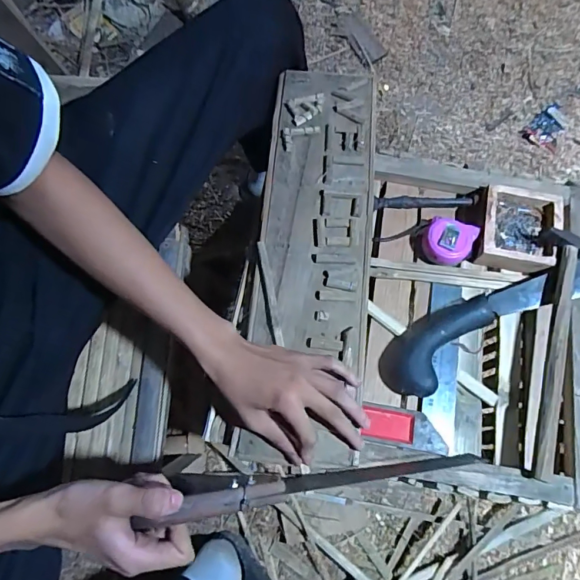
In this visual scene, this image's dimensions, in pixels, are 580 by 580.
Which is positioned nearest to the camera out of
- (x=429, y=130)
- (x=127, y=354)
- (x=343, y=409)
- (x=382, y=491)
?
(x=343, y=409)

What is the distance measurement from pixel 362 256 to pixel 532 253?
21.3 centimetres

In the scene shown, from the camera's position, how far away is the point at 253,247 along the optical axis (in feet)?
1.78

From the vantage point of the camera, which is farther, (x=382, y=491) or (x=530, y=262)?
(x=382, y=491)

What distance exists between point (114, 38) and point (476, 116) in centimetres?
92.8

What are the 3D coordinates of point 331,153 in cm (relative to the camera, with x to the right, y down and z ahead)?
(5.3, -17.4, 56.4)

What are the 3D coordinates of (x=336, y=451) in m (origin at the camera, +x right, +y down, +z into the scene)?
(0.048, 0.166, 0.455)

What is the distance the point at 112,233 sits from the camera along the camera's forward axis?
0.40 meters

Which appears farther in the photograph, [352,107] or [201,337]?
[352,107]

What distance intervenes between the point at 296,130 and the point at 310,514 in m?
0.64

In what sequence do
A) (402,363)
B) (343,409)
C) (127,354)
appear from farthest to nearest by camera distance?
(127,354), (402,363), (343,409)

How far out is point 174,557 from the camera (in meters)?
0.35

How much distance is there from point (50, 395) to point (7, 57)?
309 mm

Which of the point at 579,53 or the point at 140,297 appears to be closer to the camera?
the point at 140,297

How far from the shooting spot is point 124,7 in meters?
1.13

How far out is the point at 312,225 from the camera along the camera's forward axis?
1.765 feet

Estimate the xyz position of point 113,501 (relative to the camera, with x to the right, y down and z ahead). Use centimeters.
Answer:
(-13.9, 16.7, 35.0)

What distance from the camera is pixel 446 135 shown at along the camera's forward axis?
1.07 metres

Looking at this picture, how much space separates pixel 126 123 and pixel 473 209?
0.43 metres

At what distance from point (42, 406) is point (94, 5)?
112.6cm

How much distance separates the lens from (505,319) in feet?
1.74

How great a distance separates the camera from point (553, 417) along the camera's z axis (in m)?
0.47

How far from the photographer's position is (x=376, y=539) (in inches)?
31.33
